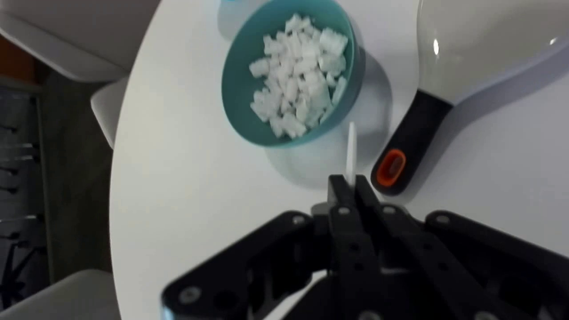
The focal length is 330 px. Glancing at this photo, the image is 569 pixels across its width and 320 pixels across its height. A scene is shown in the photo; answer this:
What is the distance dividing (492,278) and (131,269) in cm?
57.4

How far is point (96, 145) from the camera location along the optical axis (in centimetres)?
206.6

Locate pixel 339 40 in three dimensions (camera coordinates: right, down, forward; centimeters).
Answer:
(5.7, -13.0, 35.3)

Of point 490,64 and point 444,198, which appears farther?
point 444,198

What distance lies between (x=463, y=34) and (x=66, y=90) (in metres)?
2.786

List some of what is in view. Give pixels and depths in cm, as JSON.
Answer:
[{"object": "slim white spoon", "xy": [350, 151], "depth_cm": 17.3}]

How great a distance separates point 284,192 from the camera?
40.2 cm

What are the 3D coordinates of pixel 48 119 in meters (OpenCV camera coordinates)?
(-1.836, -0.314, 2.512)

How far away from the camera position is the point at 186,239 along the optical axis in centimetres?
48.8

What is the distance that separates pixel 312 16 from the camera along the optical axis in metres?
0.377

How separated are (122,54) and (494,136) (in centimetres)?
120.5

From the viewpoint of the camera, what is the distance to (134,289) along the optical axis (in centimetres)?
54.3

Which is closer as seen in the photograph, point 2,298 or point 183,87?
point 183,87

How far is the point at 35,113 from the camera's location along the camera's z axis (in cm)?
266.4

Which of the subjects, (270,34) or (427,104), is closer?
(427,104)

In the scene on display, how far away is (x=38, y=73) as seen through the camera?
106.45 inches

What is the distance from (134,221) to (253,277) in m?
0.539

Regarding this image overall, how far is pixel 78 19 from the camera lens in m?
1.015
